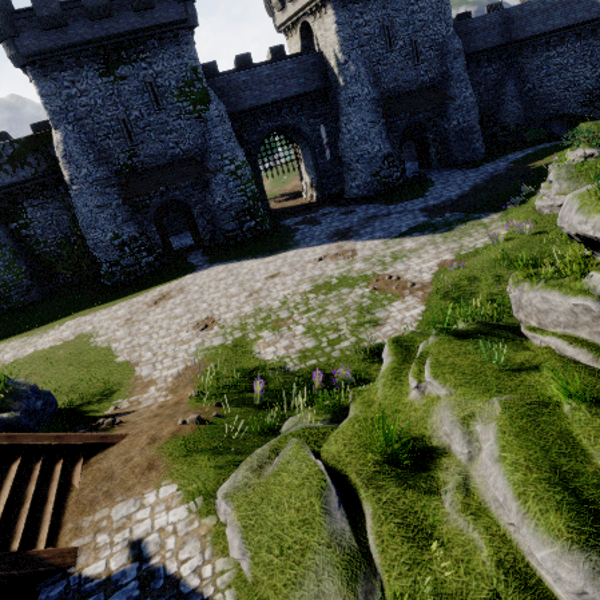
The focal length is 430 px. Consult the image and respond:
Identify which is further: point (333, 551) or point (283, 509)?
point (283, 509)

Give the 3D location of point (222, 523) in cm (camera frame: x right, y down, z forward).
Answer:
(-121, 342, 692)

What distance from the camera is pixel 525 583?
5.06 m

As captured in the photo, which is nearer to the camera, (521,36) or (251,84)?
(251,84)

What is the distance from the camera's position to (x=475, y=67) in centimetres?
3540

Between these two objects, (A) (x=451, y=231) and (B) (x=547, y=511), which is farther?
(A) (x=451, y=231)

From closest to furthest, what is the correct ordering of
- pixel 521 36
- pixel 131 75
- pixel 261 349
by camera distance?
pixel 261 349, pixel 131 75, pixel 521 36

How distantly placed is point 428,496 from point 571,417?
2.20 m

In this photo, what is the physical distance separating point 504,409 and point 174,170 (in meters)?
25.9

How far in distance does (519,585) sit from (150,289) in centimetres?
2273

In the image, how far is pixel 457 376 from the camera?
7.40 metres

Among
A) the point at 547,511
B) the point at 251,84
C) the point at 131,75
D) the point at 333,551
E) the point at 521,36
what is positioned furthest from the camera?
the point at 521,36

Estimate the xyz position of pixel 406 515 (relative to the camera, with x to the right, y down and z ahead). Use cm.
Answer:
(141, 283, 602)

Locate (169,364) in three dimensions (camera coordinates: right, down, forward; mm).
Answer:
(-4858, 2299, 15901)

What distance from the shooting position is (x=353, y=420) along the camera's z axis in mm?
7615

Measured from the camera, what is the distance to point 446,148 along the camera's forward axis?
113ft

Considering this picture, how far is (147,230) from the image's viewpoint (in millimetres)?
28508

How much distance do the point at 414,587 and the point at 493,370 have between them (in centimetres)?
365

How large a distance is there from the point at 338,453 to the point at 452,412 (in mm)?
1870

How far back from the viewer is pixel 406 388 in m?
8.28

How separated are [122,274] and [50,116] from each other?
10.4m

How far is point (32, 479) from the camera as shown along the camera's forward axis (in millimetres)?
8424

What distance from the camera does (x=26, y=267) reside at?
28509 millimetres
